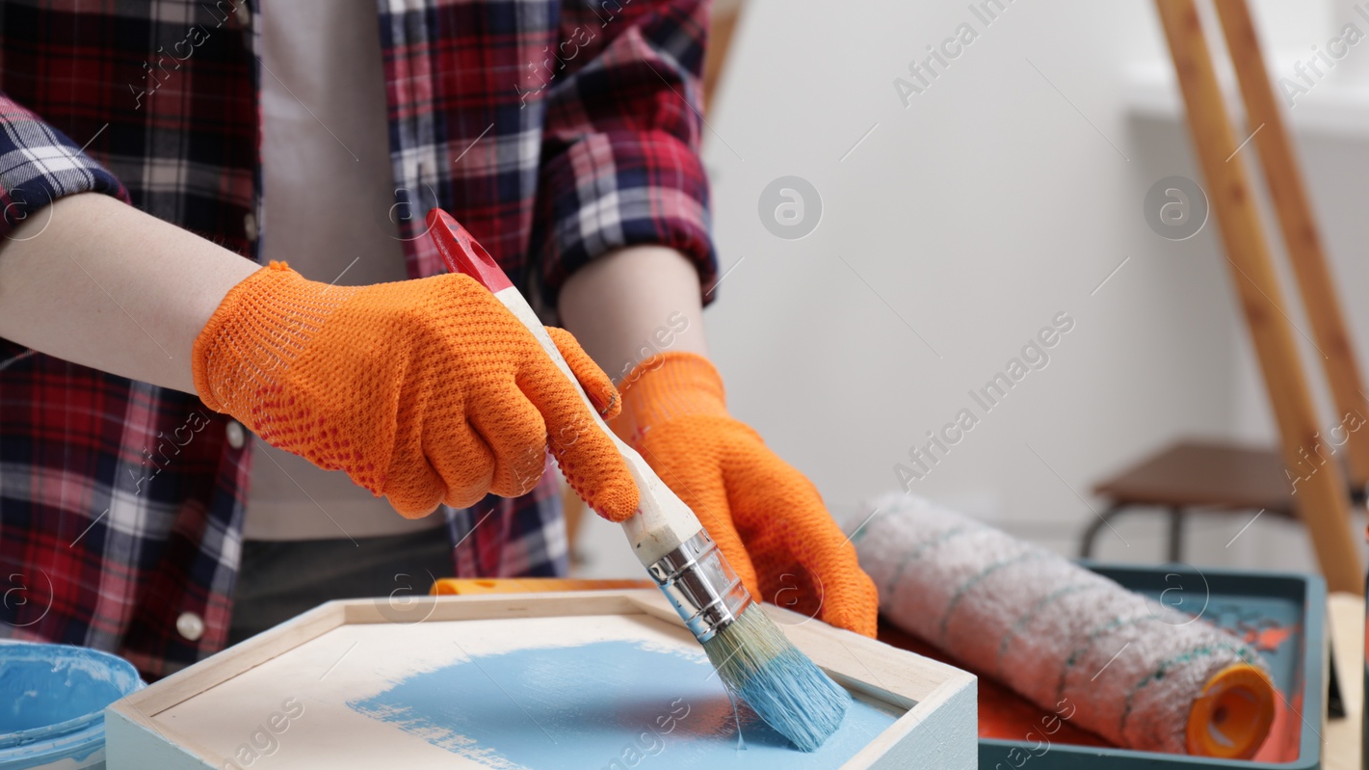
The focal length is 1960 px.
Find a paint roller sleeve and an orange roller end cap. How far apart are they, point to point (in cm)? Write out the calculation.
Paint roller sleeve: pixel (1066, 632), depth ≈ 88.5 cm
Orange roller end cap: pixel (1230, 714), depth ≈ 85.0 cm
Difference in the image plane ≈ 7.0 cm
Depth difference = 88.5 - 85.0 = 3.5 cm
Straight-line distance = √(difference in the image plane² + depth difference²) = √(7.0² + 3.5²) = 7.8 cm
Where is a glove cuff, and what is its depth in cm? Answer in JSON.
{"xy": [235, 334], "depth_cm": 72.7}
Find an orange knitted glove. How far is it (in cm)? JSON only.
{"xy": [408, 388], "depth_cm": 70.8}
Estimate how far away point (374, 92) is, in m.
0.987
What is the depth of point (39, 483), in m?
0.956
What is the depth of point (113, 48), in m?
0.900
